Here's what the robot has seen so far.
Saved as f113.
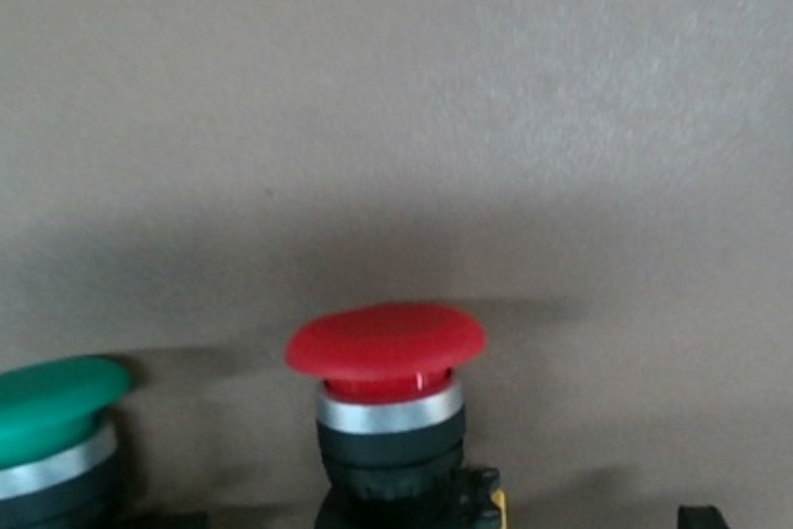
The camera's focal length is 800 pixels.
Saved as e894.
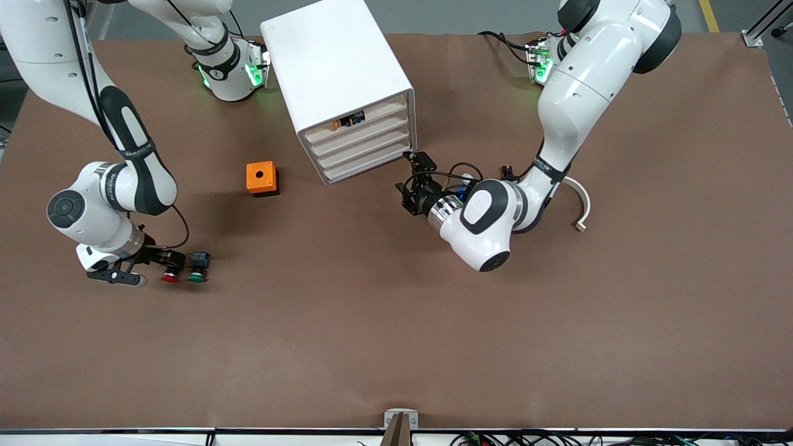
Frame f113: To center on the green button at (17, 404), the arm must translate left.
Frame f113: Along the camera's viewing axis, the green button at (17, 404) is 15.3 cm out.
